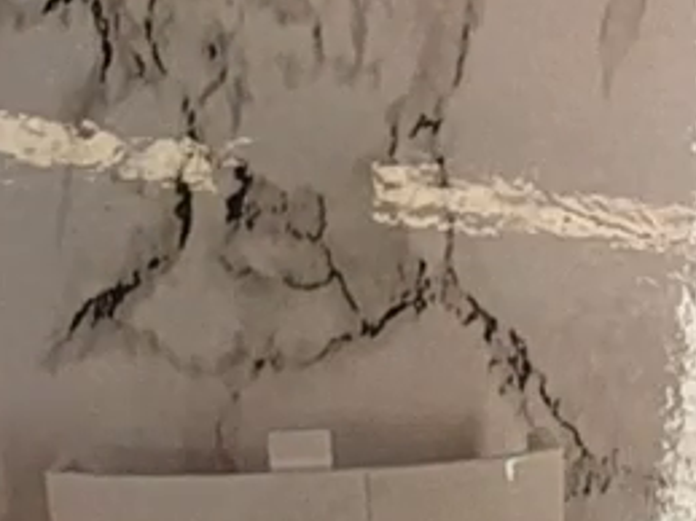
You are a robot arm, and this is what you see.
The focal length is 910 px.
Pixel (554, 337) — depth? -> 11.1 centimeters
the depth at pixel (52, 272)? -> 10.7 centimeters
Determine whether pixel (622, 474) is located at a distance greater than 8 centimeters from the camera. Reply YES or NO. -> YES
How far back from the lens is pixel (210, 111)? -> 10.7 centimeters
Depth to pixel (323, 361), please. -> 11.0 centimeters
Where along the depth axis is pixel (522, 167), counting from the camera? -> 11.0 centimeters
